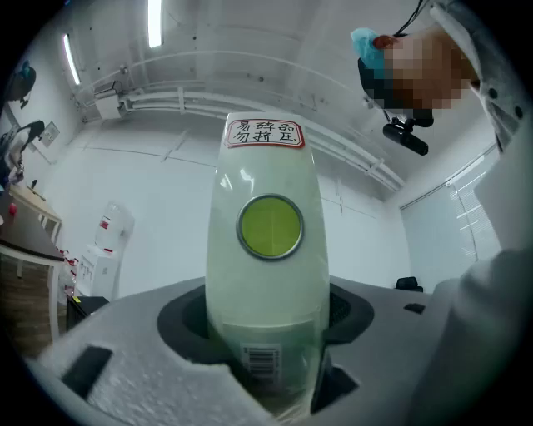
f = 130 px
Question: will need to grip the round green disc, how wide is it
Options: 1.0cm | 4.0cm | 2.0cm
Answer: 4.0cm

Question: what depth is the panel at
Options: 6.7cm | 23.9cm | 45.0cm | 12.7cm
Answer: 6.7cm

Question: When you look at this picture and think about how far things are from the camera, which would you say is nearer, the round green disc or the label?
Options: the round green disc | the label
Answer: the round green disc

